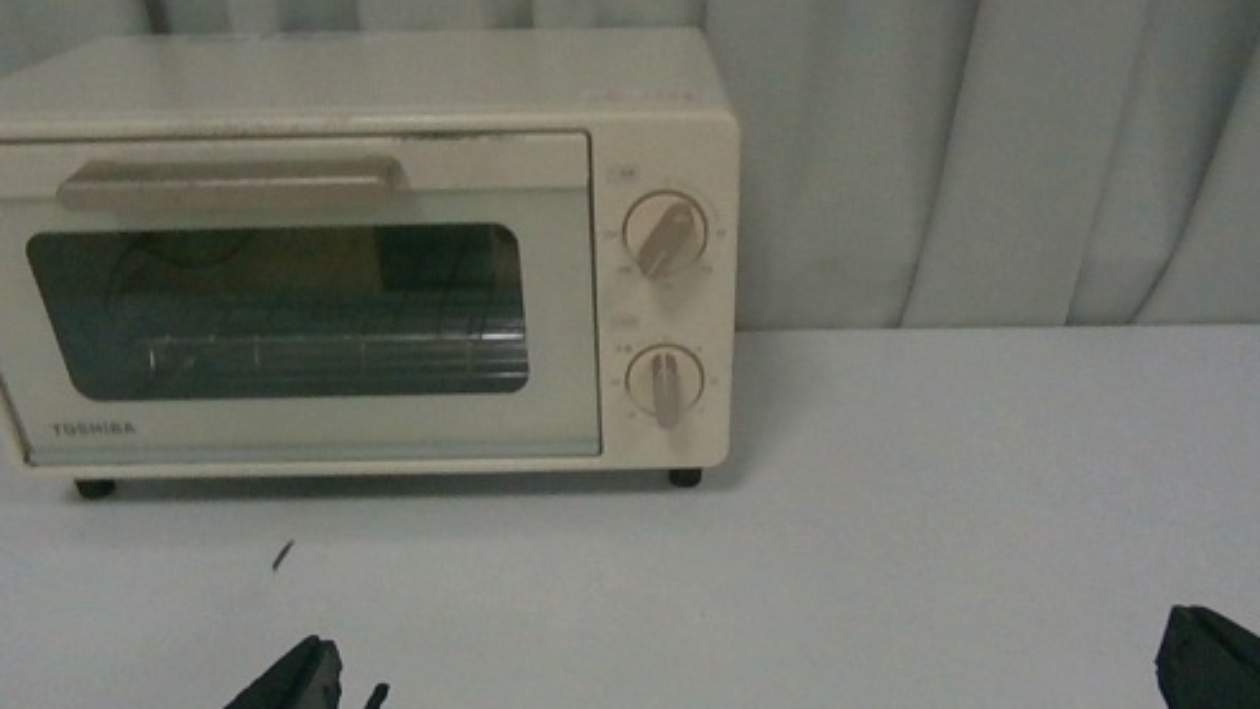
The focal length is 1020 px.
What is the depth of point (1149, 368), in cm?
69.3
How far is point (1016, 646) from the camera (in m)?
0.462
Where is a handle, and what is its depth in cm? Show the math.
Pixel: (108, 184)
Edges: (59, 187), (398, 181)
Size in pixels = √((398 - 59)² + (187 - 181)²) = 339 px
True size ≈ 14.0 cm
Depth = focal length × true size / size in pixels = 1020 × 14.0 / 339 = 42.1 cm
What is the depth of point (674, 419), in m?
0.500
